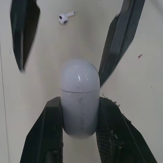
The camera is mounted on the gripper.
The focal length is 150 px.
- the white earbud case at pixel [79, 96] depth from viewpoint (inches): 3
